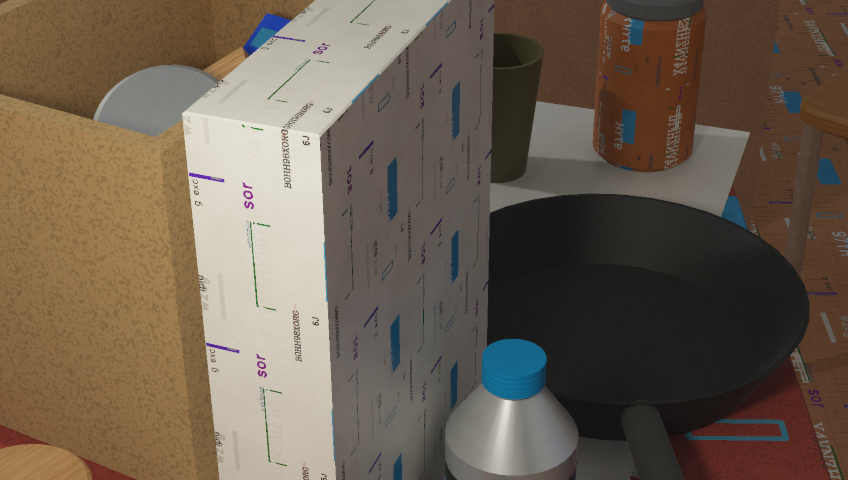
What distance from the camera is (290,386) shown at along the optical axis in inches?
22.21

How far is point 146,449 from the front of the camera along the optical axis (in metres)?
0.79

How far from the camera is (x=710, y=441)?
0.84 meters

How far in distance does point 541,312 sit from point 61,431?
0.32 metres

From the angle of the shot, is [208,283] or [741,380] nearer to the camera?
[208,283]

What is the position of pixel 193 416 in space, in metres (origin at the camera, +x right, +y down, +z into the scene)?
(-0.123, 0.094, 0.765)

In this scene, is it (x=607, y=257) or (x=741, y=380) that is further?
(x=607, y=257)

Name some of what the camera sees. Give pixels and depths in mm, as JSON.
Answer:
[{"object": "bottle", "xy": [511, 422], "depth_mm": 662}]

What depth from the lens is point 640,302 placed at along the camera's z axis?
957 millimetres

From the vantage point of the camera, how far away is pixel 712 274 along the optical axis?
3.174ft

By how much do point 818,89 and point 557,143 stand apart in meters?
0.96

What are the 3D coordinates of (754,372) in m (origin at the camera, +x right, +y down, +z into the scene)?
(0.205, 0.082, 0.889)

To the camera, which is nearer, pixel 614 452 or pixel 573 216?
pixel 614 452

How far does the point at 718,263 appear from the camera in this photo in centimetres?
96.6

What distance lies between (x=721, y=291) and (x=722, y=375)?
90mm

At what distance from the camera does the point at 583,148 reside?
3.791 feet

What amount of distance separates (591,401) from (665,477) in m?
0.09

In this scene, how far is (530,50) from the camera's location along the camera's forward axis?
1.09 meters
